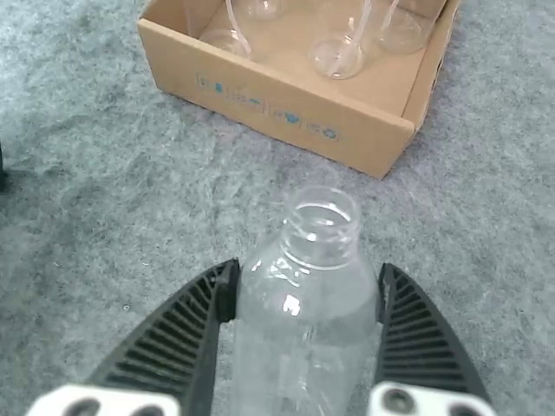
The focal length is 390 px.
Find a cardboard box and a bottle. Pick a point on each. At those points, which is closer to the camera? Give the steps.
Cardboard box: at (359, 121), depth ~ 19.8 cm
Bottle: at (305, 322), depth ~ 12.8 cm
Comparison: 12.8 < 19.8
Closer: bottle
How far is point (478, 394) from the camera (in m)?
0.078
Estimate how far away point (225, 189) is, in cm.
22.8
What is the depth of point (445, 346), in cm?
9.3
